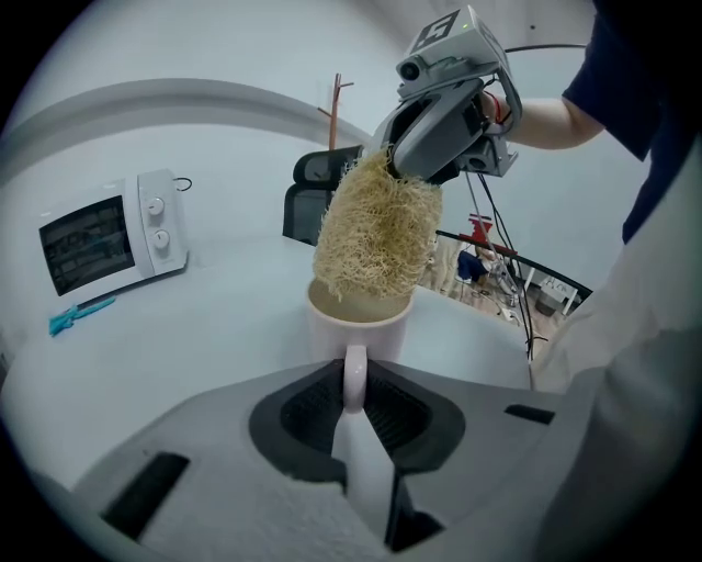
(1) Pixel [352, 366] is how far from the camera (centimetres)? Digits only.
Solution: 9.5
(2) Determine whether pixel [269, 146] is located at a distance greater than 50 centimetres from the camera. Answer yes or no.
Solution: yes
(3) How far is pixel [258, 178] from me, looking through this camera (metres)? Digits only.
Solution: 0.751
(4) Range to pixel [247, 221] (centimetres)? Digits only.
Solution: 79.0
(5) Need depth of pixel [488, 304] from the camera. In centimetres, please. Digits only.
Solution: 180.0
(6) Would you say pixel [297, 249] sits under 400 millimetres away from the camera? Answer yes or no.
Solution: no
